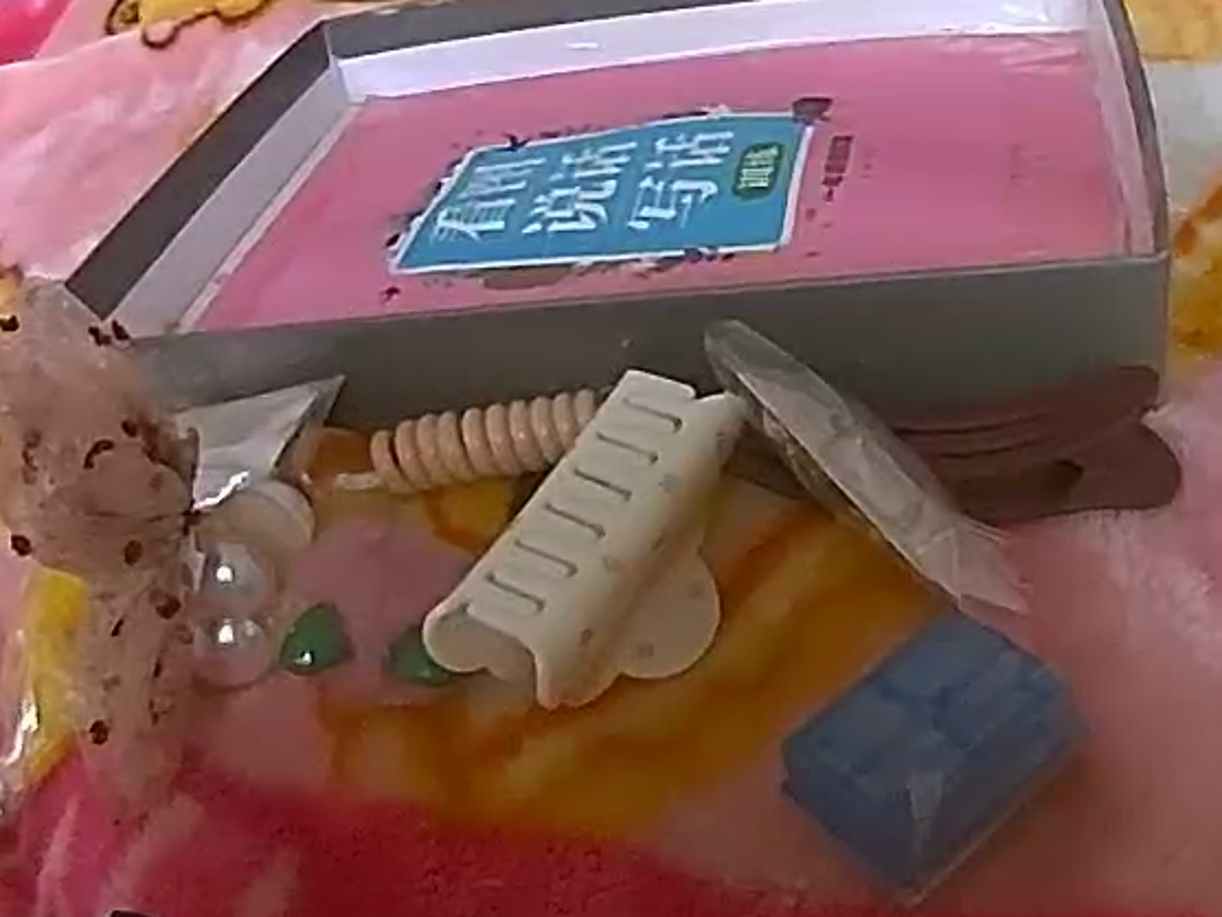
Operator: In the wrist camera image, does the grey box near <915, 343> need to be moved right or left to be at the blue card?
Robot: Left
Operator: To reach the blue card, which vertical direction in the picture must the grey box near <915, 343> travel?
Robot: Up
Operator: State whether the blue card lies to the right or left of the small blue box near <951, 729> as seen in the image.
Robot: Left
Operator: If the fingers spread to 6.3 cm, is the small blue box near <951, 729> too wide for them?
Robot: No
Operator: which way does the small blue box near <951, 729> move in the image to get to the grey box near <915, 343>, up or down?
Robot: Up
